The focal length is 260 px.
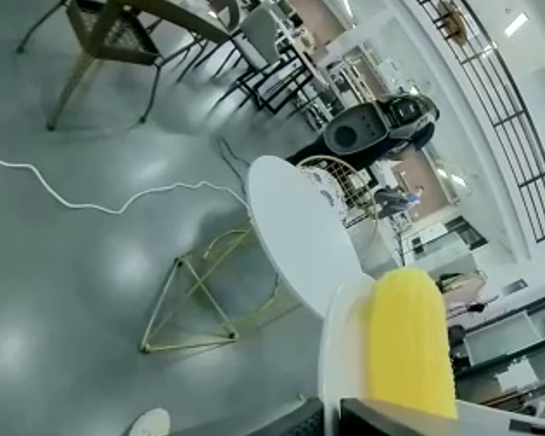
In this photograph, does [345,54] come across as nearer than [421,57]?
No

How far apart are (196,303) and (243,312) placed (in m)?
0.262

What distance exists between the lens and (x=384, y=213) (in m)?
2.830

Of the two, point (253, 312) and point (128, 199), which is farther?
point (253, 312)

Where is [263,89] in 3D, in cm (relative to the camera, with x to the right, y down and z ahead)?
(-14.1, -159.9, 324.0)

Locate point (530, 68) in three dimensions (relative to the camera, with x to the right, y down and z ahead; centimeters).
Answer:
(435.0, -304.6, 317.6)

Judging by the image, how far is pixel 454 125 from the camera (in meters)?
4.208

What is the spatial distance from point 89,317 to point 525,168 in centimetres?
631.0

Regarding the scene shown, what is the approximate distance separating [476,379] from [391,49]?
6.028 m

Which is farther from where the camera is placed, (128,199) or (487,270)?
(487,270)

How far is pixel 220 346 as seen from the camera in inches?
39.79

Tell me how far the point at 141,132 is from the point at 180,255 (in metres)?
0.730

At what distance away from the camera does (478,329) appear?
12.056ft

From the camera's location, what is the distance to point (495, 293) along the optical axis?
3.691 m

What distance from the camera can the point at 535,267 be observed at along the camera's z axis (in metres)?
3.496

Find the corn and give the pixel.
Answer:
(405, 343)

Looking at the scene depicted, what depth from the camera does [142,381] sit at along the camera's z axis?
2.357 feet

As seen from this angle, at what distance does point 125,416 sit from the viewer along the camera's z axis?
0.612 meters
